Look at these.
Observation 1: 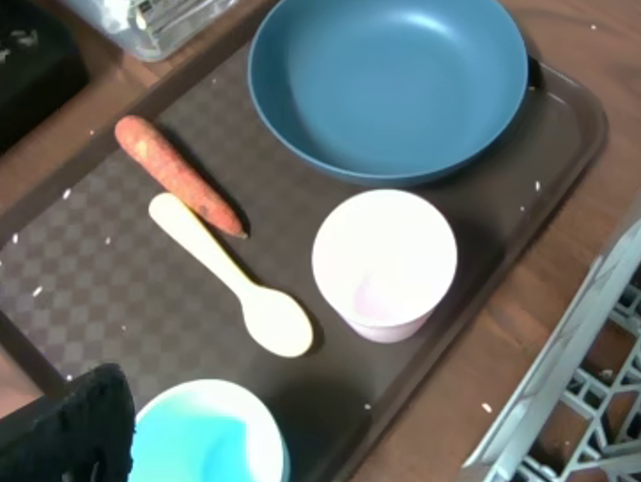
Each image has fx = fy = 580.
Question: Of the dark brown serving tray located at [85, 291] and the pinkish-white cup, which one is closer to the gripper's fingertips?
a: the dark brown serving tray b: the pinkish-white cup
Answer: b: the pinkish-white cup

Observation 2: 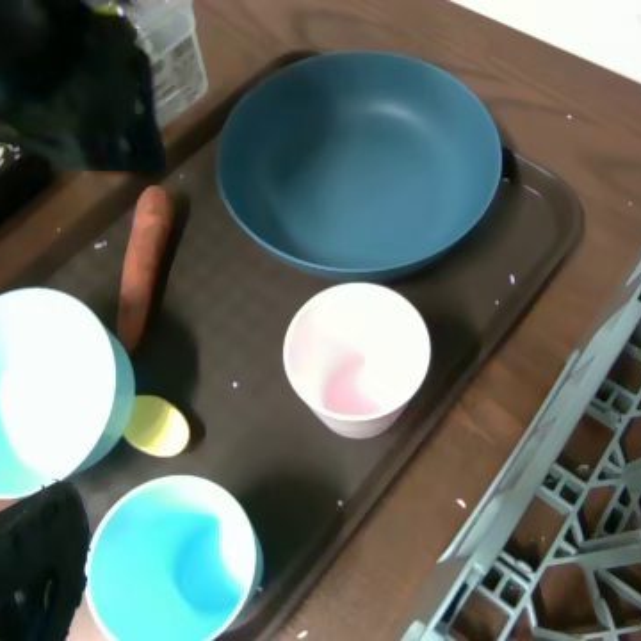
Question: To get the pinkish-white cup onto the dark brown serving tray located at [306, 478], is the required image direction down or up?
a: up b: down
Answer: b: down

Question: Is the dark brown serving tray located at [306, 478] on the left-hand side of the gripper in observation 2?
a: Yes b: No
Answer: a: Yes

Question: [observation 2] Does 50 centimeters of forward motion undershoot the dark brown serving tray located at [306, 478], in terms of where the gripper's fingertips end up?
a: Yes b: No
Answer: b: No

